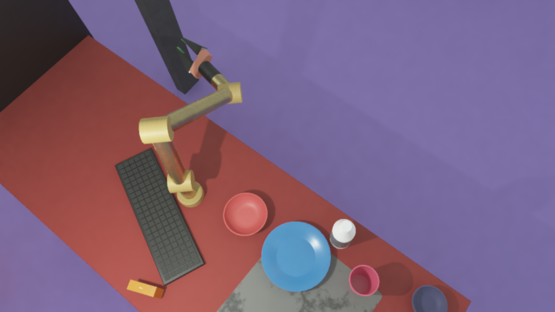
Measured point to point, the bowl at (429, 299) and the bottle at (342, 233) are 0.32 m apart.
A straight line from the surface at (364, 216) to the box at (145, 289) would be 1.24 m long.
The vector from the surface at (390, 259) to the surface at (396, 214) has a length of 0.90 m.
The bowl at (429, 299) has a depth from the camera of 1.17 m.
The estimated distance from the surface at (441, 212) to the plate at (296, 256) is 1.14 m.
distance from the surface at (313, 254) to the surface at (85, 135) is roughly 0.87 m
